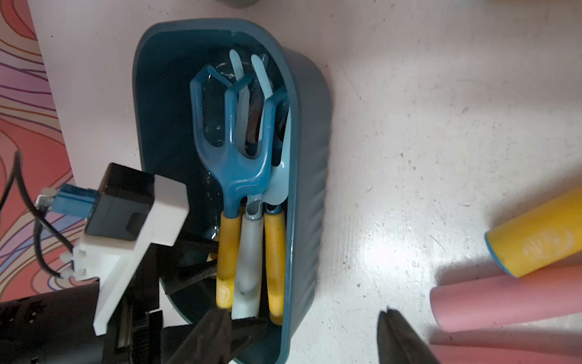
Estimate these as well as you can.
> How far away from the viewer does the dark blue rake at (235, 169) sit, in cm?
That's 21.6 cm.
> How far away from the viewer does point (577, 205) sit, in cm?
That's 11.9 cm.
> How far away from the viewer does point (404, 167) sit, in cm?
That's 17.5 cm.
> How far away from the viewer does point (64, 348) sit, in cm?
That's 18.3 cm.
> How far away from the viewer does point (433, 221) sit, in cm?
That's 17.4 cm.
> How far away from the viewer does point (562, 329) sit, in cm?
That's 15.0 cm.
